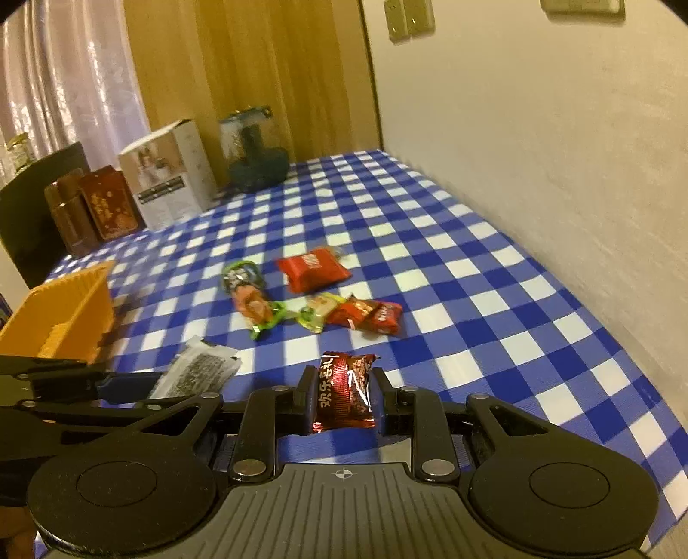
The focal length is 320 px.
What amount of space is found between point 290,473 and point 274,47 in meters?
0.743

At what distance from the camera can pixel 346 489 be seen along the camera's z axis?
0.052 meters

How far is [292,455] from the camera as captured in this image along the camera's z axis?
18.6cm

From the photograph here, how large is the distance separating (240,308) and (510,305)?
0.247 metres

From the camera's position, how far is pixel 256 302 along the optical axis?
289 mm

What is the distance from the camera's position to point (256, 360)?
0.851ft

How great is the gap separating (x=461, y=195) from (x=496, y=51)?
0.226 metres

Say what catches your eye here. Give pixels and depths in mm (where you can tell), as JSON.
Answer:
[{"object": "orange basket", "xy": [73, 313]}, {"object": "checked tablecloth", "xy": [493, 301], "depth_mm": 262}, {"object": "dark red candy", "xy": [345, 393], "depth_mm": 136}]

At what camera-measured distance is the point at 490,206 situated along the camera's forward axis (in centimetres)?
36.3

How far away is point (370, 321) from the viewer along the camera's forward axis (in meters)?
0.248

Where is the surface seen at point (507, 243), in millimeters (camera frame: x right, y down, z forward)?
(183, -61, 322)

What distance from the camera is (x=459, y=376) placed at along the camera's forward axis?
0.695ft

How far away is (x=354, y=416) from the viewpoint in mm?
130

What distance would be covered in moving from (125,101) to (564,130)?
1.730 m

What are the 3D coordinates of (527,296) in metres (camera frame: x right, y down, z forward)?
(0.168, -0.002, 0.258)

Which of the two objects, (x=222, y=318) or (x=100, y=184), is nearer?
(x=222, y=318)

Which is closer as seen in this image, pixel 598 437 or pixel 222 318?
pixel 598 437

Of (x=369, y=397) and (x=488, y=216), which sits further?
(x=488, y=216)
